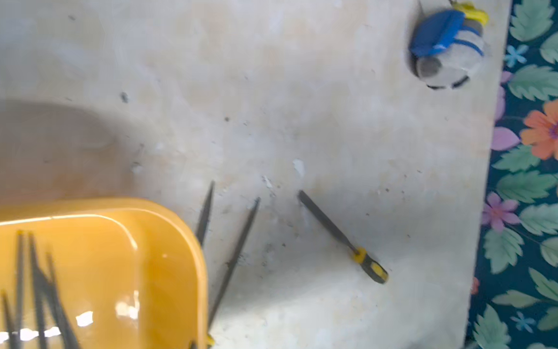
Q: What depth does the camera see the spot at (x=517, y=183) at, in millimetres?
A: about 668 millimetres
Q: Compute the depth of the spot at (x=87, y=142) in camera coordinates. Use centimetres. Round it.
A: about 19 centimetres
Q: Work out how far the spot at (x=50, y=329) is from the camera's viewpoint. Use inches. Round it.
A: about 7 inches
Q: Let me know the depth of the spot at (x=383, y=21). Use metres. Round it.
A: about 0.40 metres
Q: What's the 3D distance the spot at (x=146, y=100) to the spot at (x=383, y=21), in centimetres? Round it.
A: about 29 centimetres
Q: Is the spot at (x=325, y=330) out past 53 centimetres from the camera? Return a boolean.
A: false
